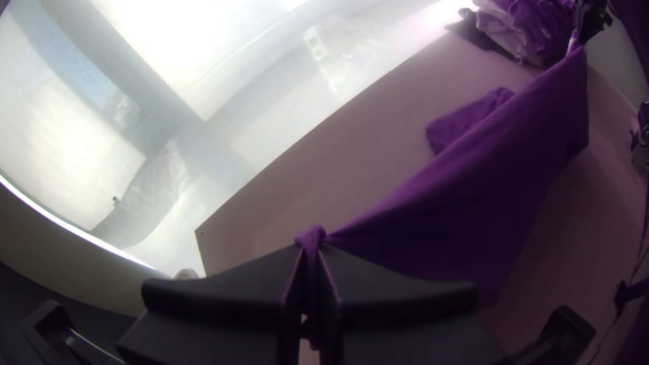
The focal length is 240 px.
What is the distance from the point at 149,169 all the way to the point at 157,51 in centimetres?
29.3

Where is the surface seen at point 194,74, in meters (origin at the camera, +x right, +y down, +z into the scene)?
(-0.276, -0.235, 0.412)

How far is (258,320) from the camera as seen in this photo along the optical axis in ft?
0.124

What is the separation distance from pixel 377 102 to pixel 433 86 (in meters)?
0.136

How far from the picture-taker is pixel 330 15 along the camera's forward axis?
47.5 centimetres

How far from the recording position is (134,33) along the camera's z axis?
27.5 cm

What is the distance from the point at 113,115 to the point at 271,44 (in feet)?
1.300

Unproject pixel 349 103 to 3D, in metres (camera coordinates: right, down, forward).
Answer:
(0.060, -0.182, 0.521)

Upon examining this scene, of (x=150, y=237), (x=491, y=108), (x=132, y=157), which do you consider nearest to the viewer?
(x=491, y=108)

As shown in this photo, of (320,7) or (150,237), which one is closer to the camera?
(320,7)

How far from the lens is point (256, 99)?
1.734 feet

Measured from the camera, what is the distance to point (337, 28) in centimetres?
50.5

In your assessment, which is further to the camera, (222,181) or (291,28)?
(222,181)

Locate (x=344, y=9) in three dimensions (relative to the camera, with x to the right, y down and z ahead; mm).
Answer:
(58, -439, 478)

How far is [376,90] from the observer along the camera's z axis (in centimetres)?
51.1

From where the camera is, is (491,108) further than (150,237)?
No

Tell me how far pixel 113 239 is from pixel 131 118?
0.433m

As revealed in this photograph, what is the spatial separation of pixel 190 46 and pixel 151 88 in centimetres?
12.3

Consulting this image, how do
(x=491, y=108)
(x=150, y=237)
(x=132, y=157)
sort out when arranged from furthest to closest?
(x=150, y=237)
(x=132, y=157)
(x=491, y=108)

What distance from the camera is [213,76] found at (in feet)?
1.442

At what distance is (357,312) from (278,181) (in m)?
0.461

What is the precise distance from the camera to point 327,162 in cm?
46.2

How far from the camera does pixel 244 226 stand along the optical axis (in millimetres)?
462
